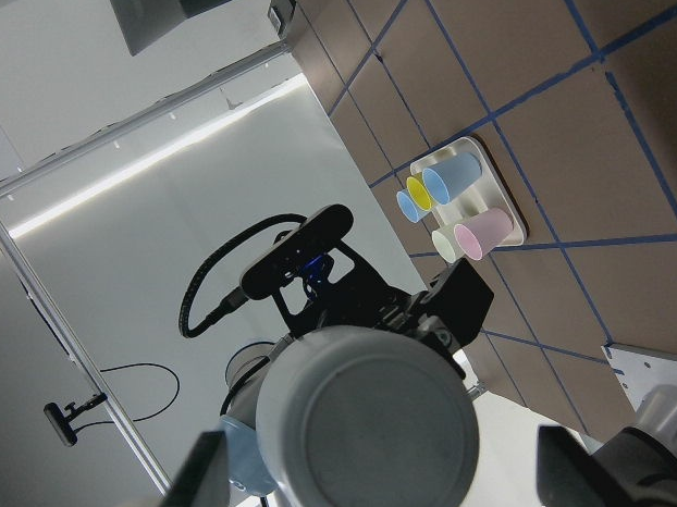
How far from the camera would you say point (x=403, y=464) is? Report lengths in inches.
6.7 inches
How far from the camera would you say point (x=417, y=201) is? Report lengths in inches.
39.9 inches
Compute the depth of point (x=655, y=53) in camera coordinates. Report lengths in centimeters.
50.8 centimeters
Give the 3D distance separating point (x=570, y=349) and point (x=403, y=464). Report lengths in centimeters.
91.4 centimeters
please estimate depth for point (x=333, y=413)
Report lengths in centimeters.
16.7 centimeters
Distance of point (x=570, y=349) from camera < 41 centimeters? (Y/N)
N
